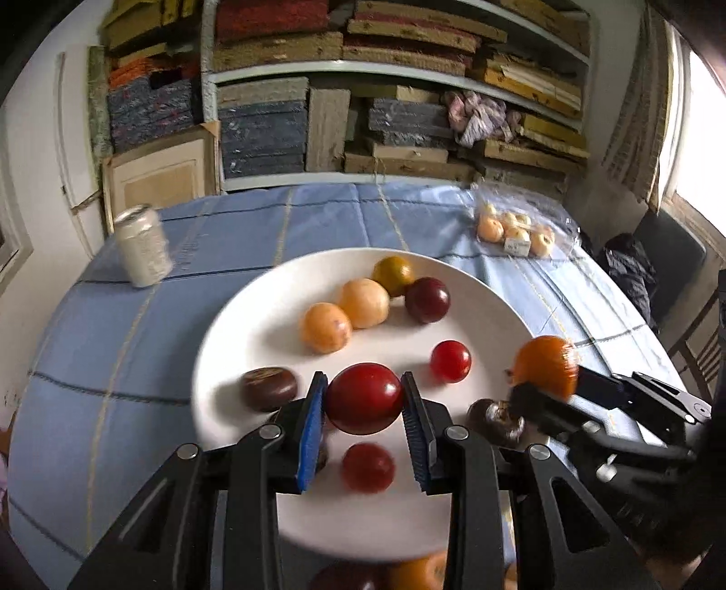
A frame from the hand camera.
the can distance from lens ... 9.0 inches
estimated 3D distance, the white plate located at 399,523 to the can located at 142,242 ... 13.5 inches
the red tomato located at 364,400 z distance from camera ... 4.0 inches
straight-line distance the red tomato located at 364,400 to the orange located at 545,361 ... 3.7 inches
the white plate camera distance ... 4.6 inches
